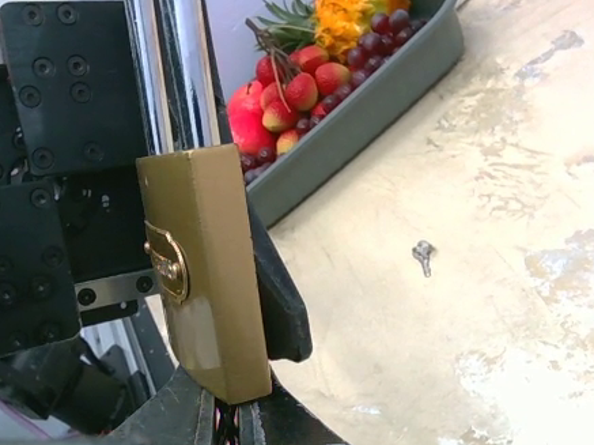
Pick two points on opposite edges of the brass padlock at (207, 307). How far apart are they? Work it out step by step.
Real size ~ 4.4 cm
Edges: (185, 152), (220, 398)
Size in the image = sqrt((220 - 185)**2 + (398 - 152)**2) = 248 px
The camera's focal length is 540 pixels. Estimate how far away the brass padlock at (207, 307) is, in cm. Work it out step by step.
Distance from the camera = focal length * real size / size in the image = 540 * 4.4 / 248 = 9.6 cm
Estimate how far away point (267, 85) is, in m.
0.66
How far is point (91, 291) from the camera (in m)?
0.17
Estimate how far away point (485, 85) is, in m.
0.49
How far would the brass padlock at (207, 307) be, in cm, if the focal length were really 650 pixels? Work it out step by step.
Distance from the camera = focal length * real size / size in the image = 650 * 4.4 / 248 = 11.5 cm
